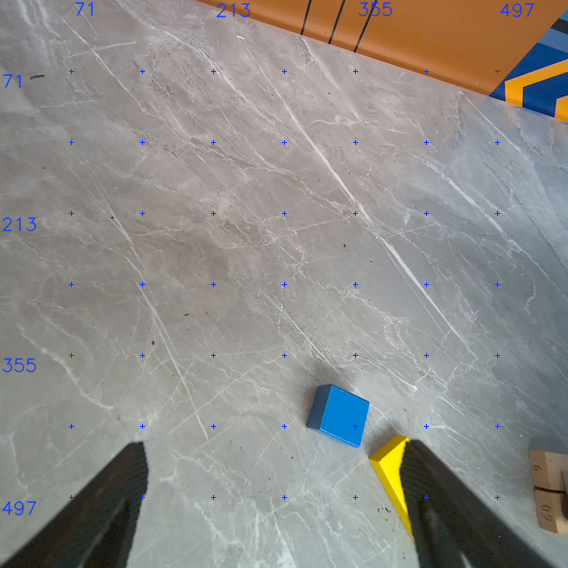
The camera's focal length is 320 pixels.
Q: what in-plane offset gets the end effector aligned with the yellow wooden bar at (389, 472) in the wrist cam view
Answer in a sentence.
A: In the wrist camera view, aligning the jaws with the yellow wooden bar at (389, 472) takes a move of 0.082 m to the right and 0.126 m down.
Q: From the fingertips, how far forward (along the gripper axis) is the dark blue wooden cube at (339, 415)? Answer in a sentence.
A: The approach depth from the fingertips to the dark blue wooden cube at (339, 415) is about 0.091 m.
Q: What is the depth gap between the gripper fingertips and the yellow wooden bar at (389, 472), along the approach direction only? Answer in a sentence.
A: The gripper's remaining advance to be level with the yellow wooden bar at (389, 472) is 0.080 m.
